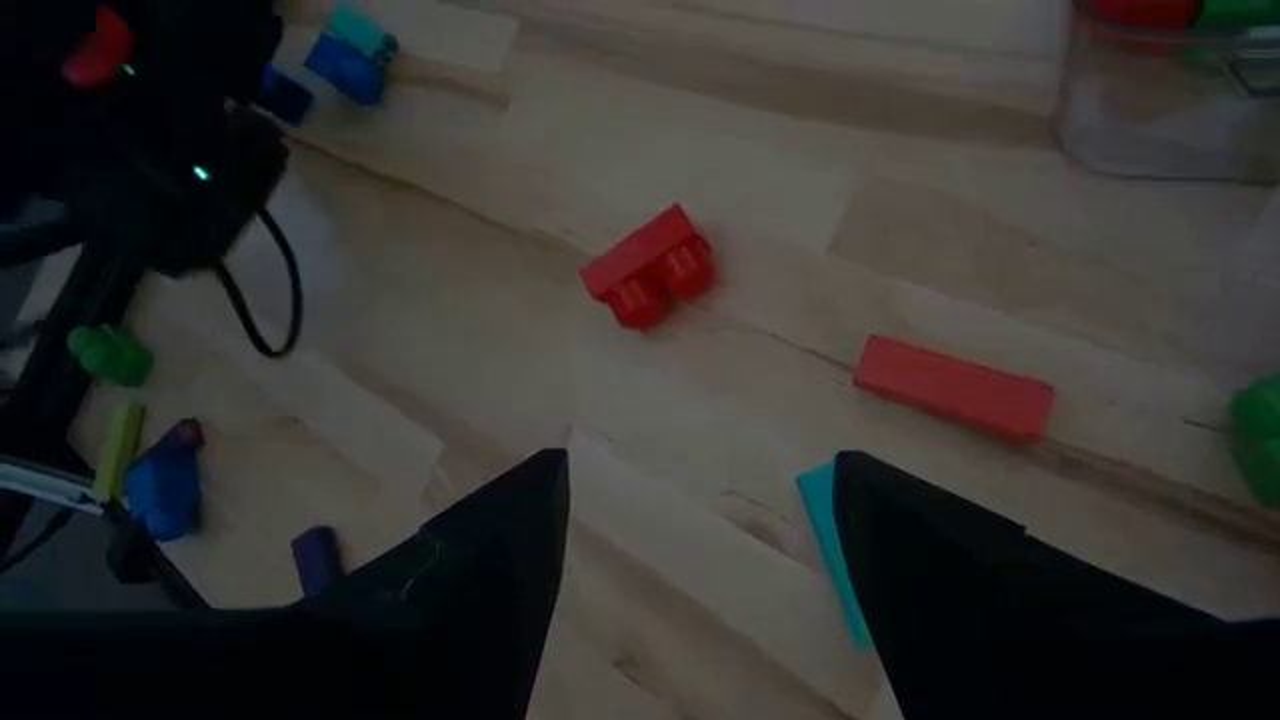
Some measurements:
Check whether the width of the red bar at pixel (959, 387) is under 0.012 meters. Return JSON.
Answer: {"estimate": false}
Which one is closer to the lens, the red bar at pixel (959, 387) or the red brick at pixel (651, 265), in this image? Return JSON.
Answer: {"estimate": "red bar"}
